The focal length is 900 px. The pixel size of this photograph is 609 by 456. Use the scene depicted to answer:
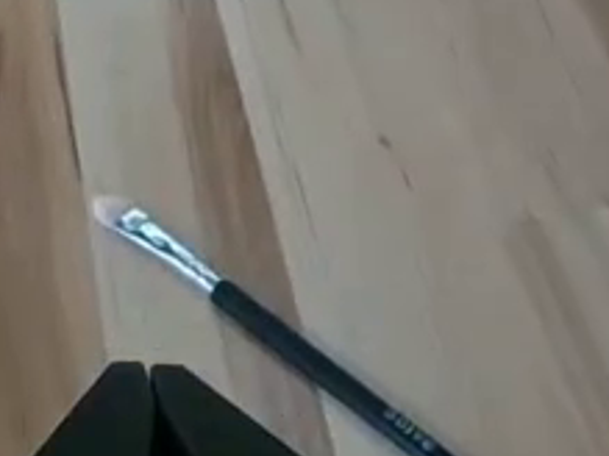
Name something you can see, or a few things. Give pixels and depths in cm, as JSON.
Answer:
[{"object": "thin brush", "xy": [351, 401], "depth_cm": 19.2}]

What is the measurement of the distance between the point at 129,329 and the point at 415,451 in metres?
0.065

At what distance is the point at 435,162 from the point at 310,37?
0.049 metres

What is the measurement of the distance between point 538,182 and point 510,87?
1.08 inches

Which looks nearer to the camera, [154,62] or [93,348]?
[93,348]

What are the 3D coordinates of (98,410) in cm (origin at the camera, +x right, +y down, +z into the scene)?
(-2.0, 1.8, 8.8)

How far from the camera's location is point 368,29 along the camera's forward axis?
0.246 m

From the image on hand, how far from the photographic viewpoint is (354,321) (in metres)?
0.203

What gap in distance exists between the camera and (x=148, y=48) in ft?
0.797

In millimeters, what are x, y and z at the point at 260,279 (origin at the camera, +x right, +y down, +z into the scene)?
(-11, 12, 208)

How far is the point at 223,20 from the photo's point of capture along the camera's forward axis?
248 mm

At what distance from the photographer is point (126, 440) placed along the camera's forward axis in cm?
8.0

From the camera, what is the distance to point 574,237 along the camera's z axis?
21.5cm

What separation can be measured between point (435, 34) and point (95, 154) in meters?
0.091

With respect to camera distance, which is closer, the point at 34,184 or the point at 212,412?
the point at 212,412

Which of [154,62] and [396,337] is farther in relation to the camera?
[154,62]

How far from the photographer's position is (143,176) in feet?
0.728

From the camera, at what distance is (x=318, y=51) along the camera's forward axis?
0.242 metres
